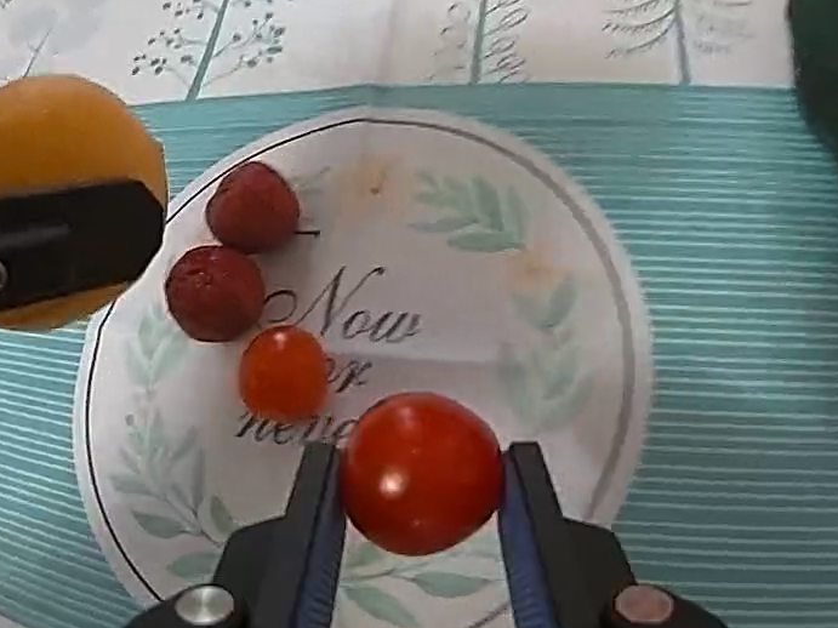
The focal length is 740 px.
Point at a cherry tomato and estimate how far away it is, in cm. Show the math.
Location: (420, 473)
Edge pixels: (340, 474), (501, 474)
Size in pixels = 501 − 340 = 161 px
Physical size ≈ 2.5 cm
Depth = focal length × physical size ÷ size in pixels = 740 × 2.5 ÷ 161 = 11.5 cm
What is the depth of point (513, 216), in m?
0.246
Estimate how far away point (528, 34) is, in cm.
28.2
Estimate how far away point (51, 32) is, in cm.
37.3
